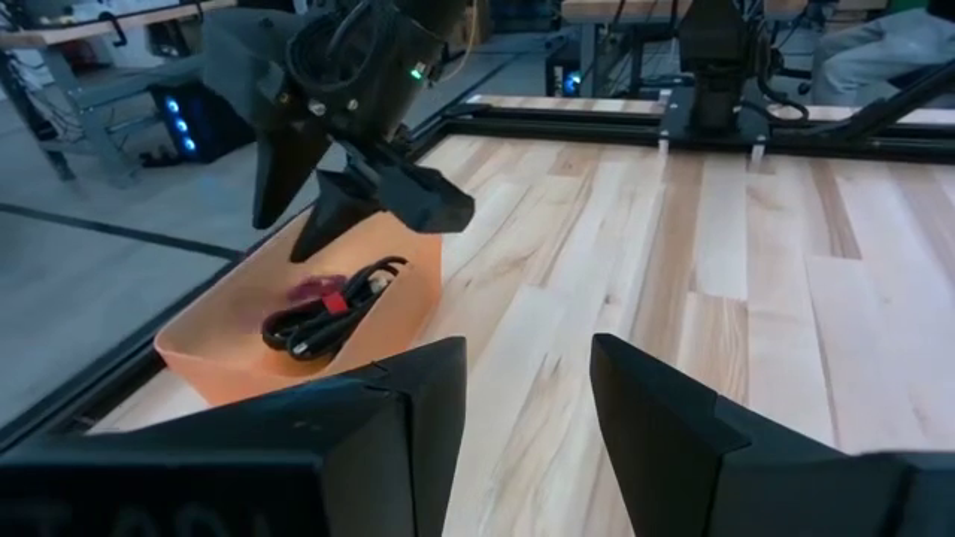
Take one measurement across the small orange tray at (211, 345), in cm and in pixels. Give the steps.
Real span ≈ 20.0 cm
Edges: (154, 343), (438, 258)
Span in pixels = √((438 − 154)² + (343 − 258)²) = 296 px
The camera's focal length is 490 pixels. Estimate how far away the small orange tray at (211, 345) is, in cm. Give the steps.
Distance from the camera = focal length × real span ÷ span in pixels = 490 × 20.0 ÷ 296 = 33.1 cm
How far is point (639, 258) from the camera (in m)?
0.431
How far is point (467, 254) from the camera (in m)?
0.463
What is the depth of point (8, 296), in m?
2.137
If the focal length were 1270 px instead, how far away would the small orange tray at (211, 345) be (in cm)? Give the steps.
Distance from the camera = focal length × real span ÷ span in pixels = 1270 × 20.0 ÷ 296 = 85.8 cm
